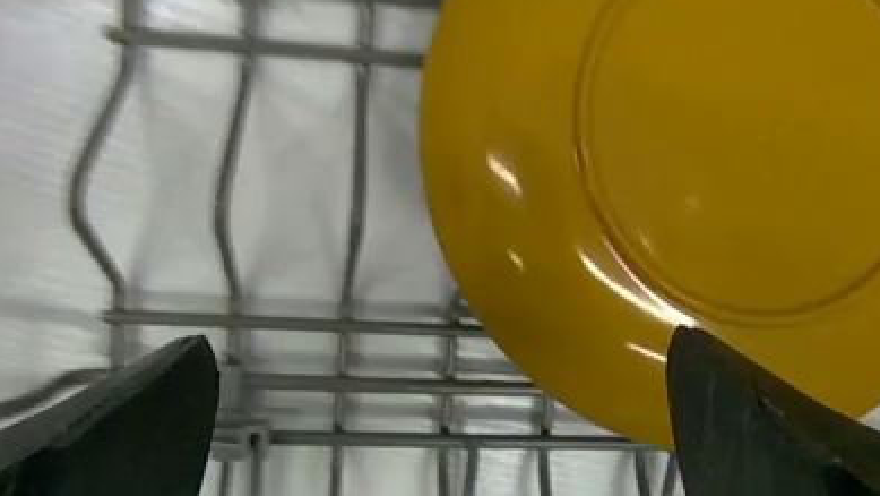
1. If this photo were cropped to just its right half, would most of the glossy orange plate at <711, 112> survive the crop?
Yes
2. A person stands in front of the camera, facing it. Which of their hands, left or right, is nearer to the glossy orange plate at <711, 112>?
Left
